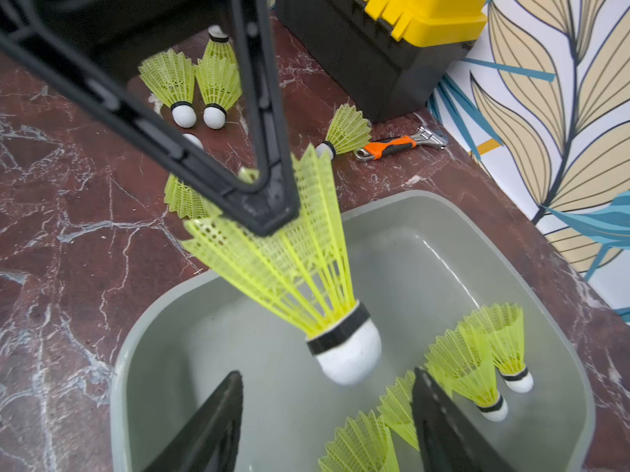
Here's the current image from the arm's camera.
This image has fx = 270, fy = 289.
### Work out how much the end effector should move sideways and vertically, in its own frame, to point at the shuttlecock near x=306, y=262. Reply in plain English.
It's 0.8 centimeters left and 3.7 centimeters up.

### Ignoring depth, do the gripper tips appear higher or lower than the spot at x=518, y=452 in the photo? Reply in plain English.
The gripper tips are higher in the photo.

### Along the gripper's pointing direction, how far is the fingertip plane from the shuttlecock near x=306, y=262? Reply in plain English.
It's 1.7 centimeters.

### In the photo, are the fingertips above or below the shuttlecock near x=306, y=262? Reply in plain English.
In the photo, the fingertips are below the shuttlecock near x=306, y=262.

